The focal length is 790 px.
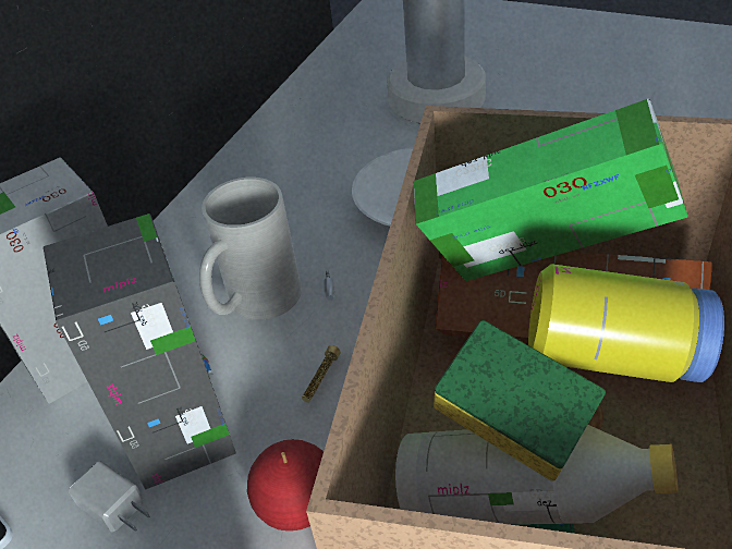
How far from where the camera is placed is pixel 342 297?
748mm

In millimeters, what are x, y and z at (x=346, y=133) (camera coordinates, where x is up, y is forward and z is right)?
(169, 949, -23)

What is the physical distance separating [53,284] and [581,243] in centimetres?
37.0

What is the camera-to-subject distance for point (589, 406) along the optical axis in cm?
47.3

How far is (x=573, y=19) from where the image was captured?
1109 millimetres

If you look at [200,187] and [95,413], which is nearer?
[95,413]

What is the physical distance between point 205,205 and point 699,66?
2.200ft

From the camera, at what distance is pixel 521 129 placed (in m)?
0.65

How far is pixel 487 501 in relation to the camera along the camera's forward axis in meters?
0.51

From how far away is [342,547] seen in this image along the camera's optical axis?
0.42 meters

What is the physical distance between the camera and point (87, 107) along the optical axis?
860 millimetres

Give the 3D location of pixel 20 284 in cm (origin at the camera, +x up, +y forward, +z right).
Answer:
(-0.8, 61.0, -26.3)

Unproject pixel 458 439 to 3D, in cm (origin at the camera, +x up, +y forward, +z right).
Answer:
(-11.2, 53.3, 6.2)

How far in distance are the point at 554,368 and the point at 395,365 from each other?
0.432ft

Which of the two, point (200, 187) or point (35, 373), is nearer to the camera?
point (35, 373)

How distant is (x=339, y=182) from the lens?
2.886 feet

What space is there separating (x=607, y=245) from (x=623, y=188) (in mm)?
189

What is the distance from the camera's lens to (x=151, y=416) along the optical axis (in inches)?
22.35

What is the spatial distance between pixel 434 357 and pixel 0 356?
0.46m

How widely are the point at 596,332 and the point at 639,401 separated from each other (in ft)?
0.59
